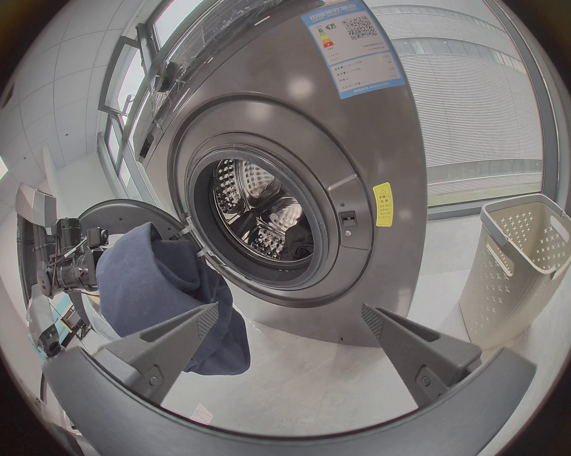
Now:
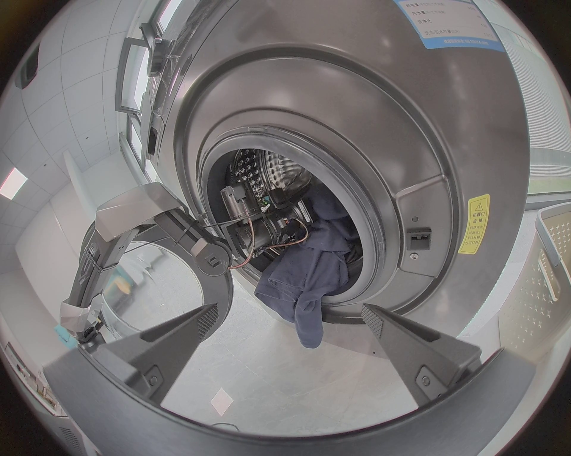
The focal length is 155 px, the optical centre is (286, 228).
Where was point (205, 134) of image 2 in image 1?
[198, 145]
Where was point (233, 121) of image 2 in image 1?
[222, 138]
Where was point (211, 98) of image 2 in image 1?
[207, 120]
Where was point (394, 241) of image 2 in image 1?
[332, 222]
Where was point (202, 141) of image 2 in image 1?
[195, 151]
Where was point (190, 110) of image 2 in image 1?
[188, 125]
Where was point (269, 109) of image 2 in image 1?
[248, 133]
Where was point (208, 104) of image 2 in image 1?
[204, 123]
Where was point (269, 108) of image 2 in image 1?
[249, 133]
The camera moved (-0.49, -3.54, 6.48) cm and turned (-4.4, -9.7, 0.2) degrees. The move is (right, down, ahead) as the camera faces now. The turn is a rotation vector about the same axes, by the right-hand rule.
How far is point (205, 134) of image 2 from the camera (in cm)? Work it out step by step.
Match in image 1: (198, 145)
Lens distortion: too large to triangulate
Estimated depth ≈ 17.4 cm
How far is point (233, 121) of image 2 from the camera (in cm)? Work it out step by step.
Match in image 1: (222, 138)
Lens distortion: too large to triangulate
Estimated depth ≈ 14.0 cm
